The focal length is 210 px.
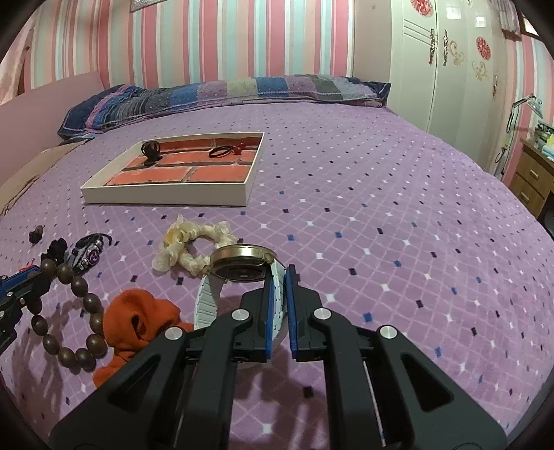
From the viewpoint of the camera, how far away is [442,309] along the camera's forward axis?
0.460 ft

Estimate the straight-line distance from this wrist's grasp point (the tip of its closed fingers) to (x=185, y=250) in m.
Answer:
0.108

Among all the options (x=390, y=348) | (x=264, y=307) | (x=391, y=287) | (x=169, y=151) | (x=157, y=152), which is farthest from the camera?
(x=169, y=151)

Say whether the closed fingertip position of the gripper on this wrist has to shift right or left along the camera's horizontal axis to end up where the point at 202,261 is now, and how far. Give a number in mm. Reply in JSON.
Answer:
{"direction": "left", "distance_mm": 66}

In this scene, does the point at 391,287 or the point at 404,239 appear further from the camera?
the point at 404,239

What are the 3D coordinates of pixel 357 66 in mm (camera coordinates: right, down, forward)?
(664, -1262, 1333)

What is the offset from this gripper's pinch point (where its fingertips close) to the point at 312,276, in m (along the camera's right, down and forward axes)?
(0.032, 0.014, 0.059)

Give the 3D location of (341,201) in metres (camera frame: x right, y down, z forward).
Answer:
(0.089, -0.026, 0.285)

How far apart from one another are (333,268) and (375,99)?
1.311 meters

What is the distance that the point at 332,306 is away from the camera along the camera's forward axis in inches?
6.35

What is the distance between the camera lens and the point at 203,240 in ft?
0.732

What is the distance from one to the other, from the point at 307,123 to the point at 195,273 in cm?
61.4

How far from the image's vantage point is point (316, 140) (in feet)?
1.634

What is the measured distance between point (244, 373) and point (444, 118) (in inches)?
73.14

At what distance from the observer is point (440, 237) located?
21.7 centimetres

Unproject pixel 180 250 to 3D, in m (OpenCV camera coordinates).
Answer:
(-0.088, 0.027, 0.183)

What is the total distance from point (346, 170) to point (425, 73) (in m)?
1.379

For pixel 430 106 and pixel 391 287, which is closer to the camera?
pixel 391 287

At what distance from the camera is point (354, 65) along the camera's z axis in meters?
1.370

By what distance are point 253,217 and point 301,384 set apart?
0.191m

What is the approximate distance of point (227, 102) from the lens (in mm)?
987

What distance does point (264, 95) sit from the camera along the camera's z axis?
3.301 ft

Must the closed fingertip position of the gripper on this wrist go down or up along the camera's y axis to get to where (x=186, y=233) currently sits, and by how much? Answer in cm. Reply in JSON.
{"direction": "up", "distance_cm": 2.5}

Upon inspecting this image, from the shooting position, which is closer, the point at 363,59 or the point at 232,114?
the point at 232,114

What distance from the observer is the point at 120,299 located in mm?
100

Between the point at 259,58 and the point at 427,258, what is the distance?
5.902ft

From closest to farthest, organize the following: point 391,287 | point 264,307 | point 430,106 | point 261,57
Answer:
point 264,307 → point 391,287 → point 430,106 → point 261,57
